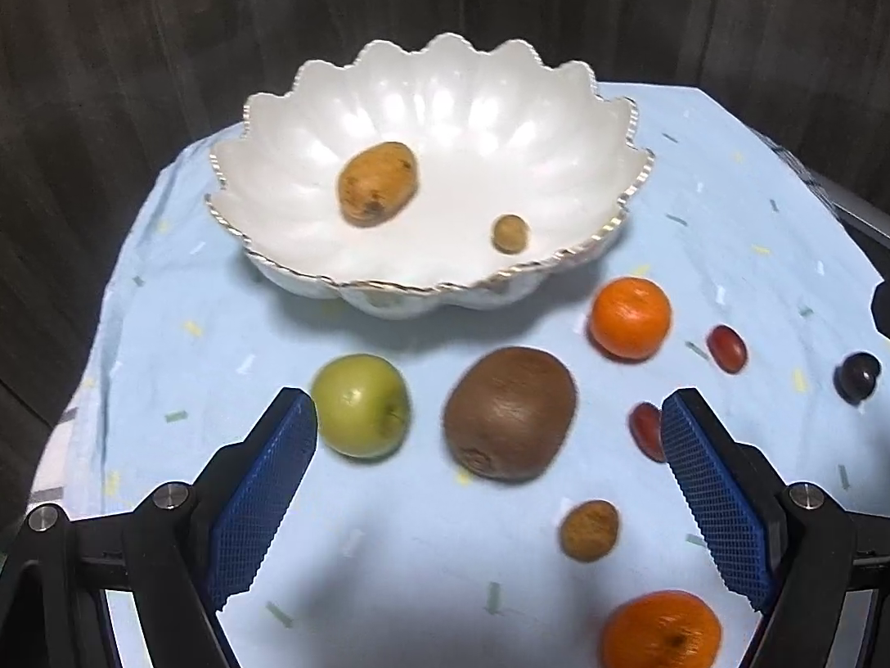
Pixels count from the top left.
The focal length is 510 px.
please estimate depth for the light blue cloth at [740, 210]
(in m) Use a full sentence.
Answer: From the viewpoint of this photo, the light blue cloth at [740, 210] is 0.350 m away.
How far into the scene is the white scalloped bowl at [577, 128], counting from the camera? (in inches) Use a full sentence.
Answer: From the viewpoint of this photo, the white scalloped bowl at [577, 128] is 14.2 in away.
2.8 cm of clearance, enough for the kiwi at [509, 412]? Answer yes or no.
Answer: No.
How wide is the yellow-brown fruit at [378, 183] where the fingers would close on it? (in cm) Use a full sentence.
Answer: Width-wise, the yellow-brown fruit at [378, 183] comes in at 5.7 cm.
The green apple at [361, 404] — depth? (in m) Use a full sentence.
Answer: Looking through the camera, the green apple at [361, 404] is about 0.204 m away.
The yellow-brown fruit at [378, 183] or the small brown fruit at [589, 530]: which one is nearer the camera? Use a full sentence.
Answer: Weighing the yellow-brown fruit at [378, 183] against the small brown fruit at [589, 530] for camera distance, the nearer is the small brown fruit.
